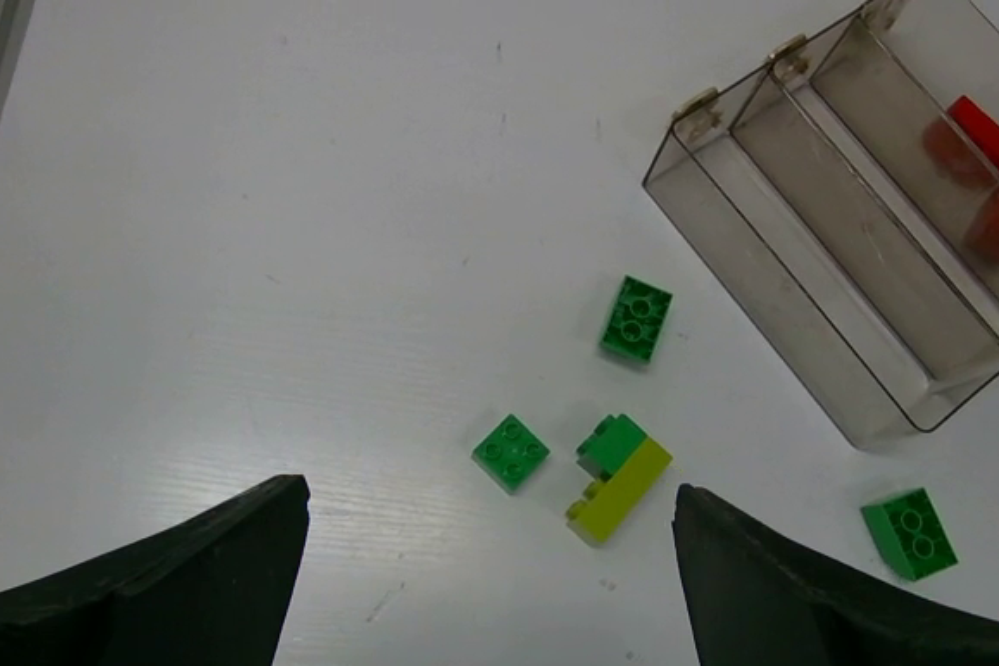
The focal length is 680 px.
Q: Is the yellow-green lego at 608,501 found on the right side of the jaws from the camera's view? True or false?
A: true
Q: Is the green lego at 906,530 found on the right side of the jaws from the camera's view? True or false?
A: true
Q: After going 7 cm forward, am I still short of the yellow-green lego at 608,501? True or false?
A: true
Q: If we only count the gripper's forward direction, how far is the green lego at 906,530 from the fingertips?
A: 11.9 cm
